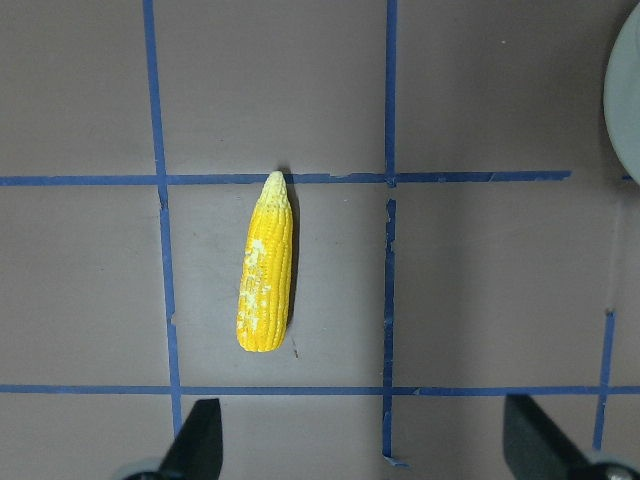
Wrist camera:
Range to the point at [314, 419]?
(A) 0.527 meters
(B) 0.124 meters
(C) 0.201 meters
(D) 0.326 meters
A
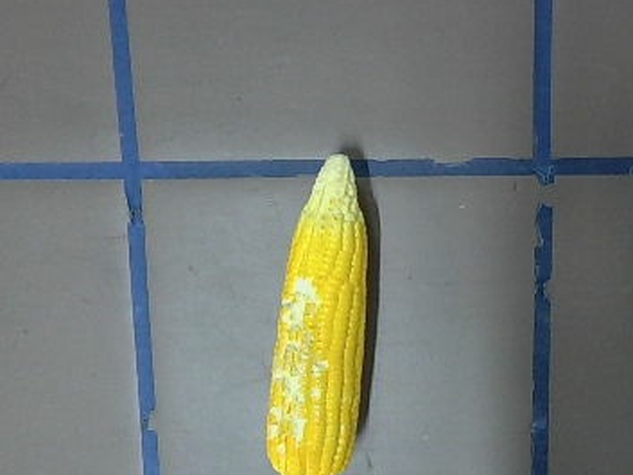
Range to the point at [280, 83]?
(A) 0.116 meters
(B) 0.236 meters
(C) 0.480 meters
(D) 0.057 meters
C
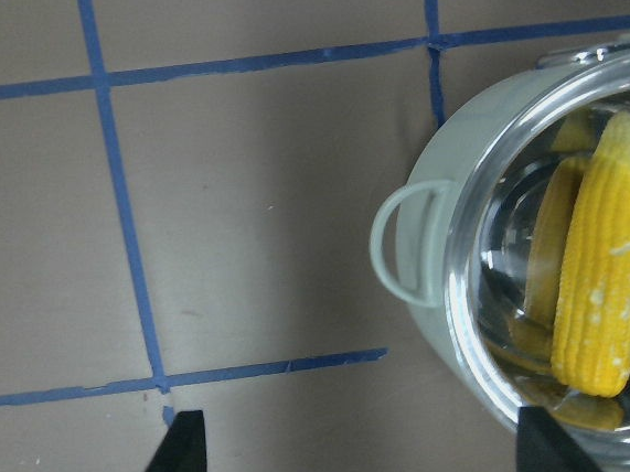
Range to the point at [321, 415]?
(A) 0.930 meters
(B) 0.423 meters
B
